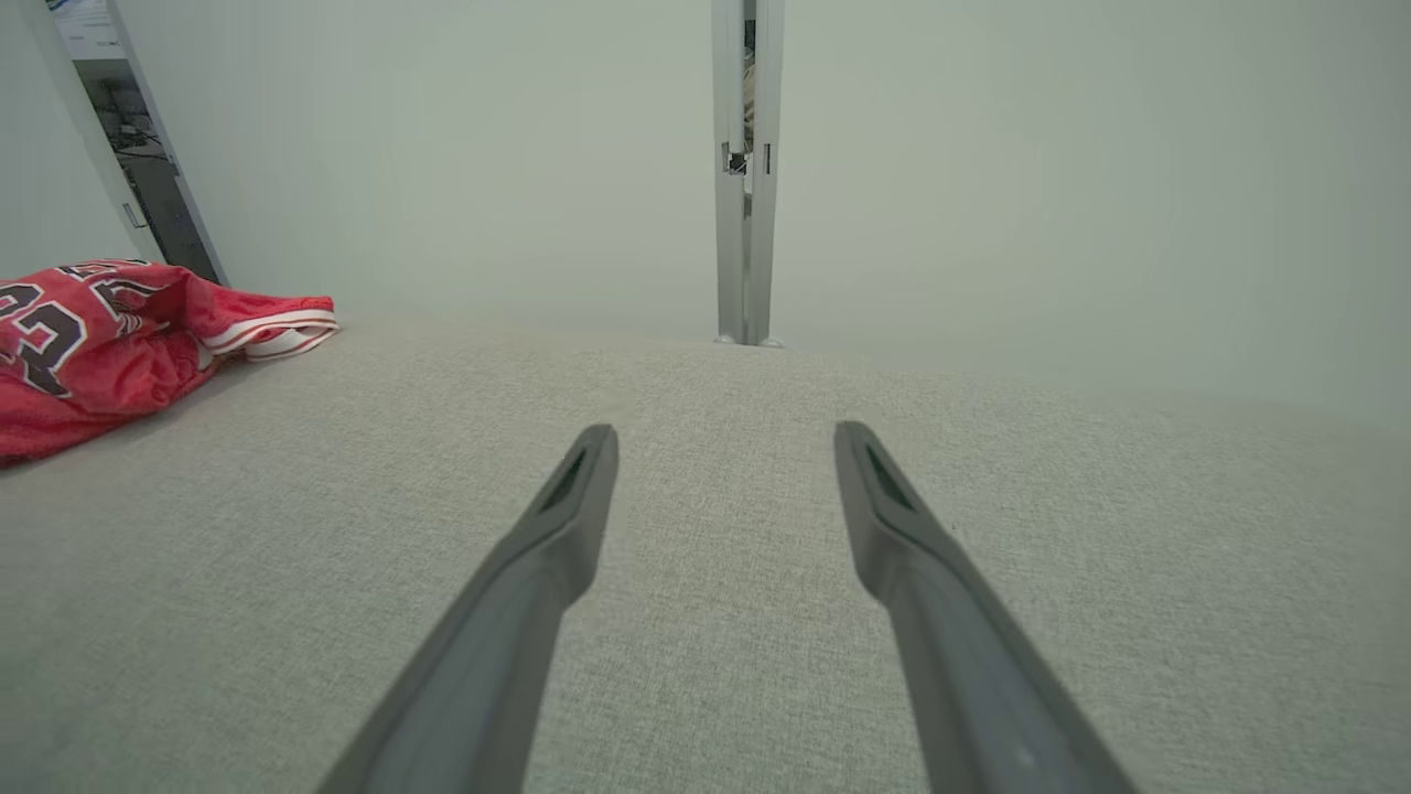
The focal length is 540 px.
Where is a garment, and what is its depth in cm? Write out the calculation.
Location: (119, 326)
Edges: (135, 260), (171, 402)
Size in pixels = √((171 - 135)² + (402 - 260)²) = 146 px
Physical size ≈ 10.4 cm
Distance from the camera = focal length · physical size / size in pixels = 540 · 10.4 / 146 = 38.5 cm
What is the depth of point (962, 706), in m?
0.059
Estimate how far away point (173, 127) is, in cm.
89.7
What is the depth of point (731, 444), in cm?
33.3
